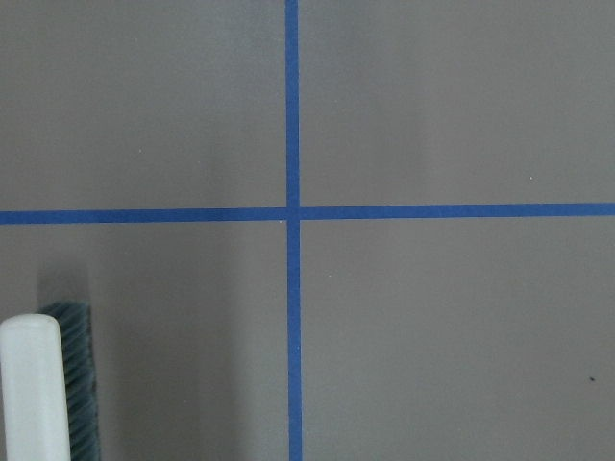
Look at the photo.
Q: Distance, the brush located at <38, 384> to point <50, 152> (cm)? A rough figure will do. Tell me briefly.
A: A straight line from the brush located at <38, 384> to point <50, 152> would be 17 centimeters long.
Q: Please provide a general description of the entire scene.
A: The photo shows a plain grey surface divided into four areas by two blue strips, one running vertically and one horizontally. In the lower left corner, a white object with a rounded end lies alongside a dark, bristle-like part. The rest of the surface is largely empty, apart from a few tiny specks.
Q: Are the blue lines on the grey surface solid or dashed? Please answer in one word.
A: Solid
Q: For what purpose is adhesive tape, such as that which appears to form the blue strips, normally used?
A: It is normally used for marking areas or for sticking things to a surface.
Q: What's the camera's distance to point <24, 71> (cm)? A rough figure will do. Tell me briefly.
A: The distance from the camera to point <24, 71> is 33 centimeters.
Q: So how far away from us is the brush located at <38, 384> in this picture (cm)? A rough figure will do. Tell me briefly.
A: The estimated depth of the brush located at <38, 384> from the camera is 28 centimeters.
